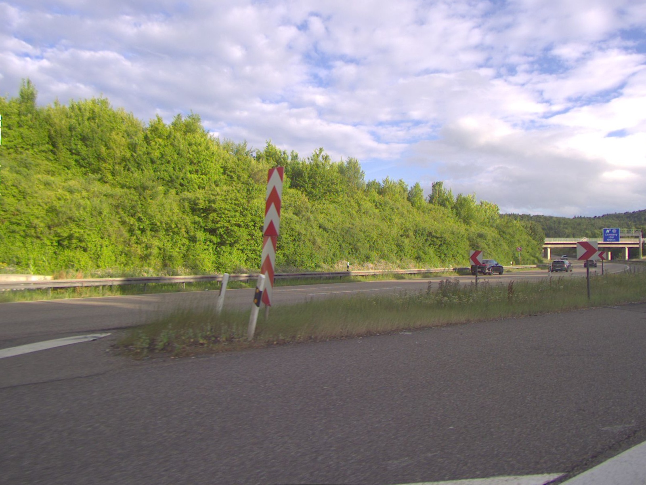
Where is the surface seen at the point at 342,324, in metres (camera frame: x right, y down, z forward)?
(0.33, 1.36, 6.87)

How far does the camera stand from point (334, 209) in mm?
42545

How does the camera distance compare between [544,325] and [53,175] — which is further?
[53,175]

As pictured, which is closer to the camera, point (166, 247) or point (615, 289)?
point (615, 289)

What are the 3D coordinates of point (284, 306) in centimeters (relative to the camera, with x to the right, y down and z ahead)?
(-82, 128, 829)

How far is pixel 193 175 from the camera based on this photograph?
115ft

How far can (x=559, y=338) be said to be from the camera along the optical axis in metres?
6.62

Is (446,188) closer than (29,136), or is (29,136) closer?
(29,136)

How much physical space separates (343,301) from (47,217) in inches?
874

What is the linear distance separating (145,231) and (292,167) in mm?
26053

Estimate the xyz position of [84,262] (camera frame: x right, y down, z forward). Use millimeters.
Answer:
(-13042, 1068, 21532)

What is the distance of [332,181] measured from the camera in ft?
158

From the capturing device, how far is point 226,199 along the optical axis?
28.0m

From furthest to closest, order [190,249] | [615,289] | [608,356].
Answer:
[190,249] → [615,289] → [608,356]

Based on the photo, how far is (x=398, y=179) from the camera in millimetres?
69865

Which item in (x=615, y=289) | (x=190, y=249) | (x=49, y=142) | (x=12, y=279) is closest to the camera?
(x=615, y=289)

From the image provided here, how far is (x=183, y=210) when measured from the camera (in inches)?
1119

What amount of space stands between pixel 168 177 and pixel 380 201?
2972 cm

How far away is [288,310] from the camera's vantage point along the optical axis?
7.47 meters

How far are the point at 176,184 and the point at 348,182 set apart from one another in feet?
83.4

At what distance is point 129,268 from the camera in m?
20.9

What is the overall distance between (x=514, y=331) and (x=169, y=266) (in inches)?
854

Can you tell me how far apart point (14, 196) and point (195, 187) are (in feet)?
45.3
